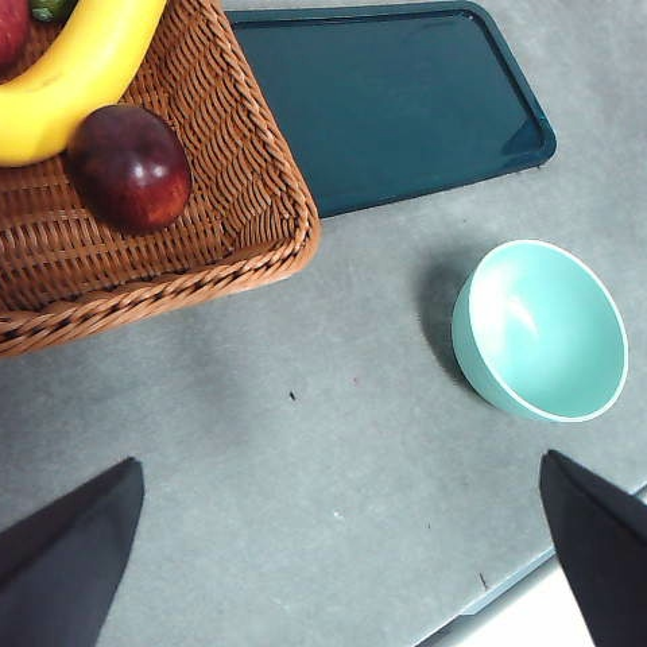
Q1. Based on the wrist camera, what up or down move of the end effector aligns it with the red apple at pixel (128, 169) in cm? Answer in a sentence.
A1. The red apple at pixel (128, 169) is 3.7 cm up.

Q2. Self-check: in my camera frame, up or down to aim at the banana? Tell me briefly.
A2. Up in the wrist-cam view.

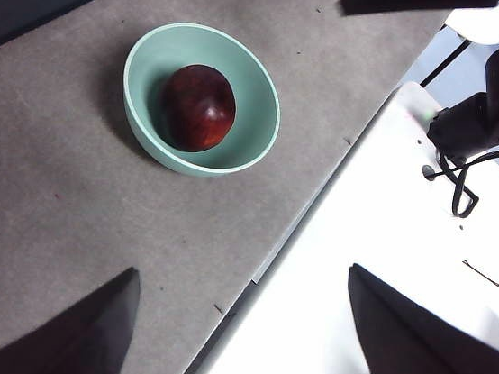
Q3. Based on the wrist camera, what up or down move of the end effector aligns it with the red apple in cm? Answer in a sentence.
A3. The red apple is 1.5 cm up.

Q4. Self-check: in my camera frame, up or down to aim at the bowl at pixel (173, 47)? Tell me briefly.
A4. Up in the wrist-cam view.

